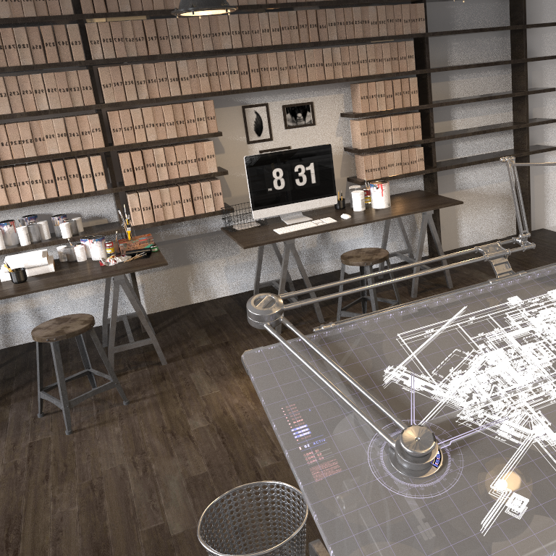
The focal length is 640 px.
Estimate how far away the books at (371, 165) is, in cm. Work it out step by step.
Edges: (370, 154), (373, 179)
Actual size ≈ 20.2 cm
Size in the image = √((373 − 370)² + (179 − 154)²) = 25 px
Depth = focal length × actual size / size in the image = 640 × 20.2 / 25 = 517.1 cm
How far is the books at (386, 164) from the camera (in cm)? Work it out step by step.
Edges: (386, 152), (388, 176)
Actual size ≈ 19.8 cm
Size in the image = √((388 − 386)² + (176 − 152)²) = 24 px
Depth = focal length × actual size / size in the image = 640 × 19.8 / 24 = 528.0 cm
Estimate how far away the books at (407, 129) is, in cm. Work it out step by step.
Edges: (405, 114), (408, 141)
Actual size ≈ 22.4 cm
Size in the image = √((408 − 405)² + (141 − 114)²) = 27 px
Depth = focal length × actual size / size in the image = 640 × 22.4 / 27 = 531.0 cm
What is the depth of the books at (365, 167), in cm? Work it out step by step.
Edges: (362, 155), (364, 179)
Actual size ≈ 19.4 cm
Size in the image = √((364 − 362)² + (179 − 155)²) = 24 px
Depth = focal length × actual size / size in the image = 640 × 19.4 / 24 = 517.3 cm
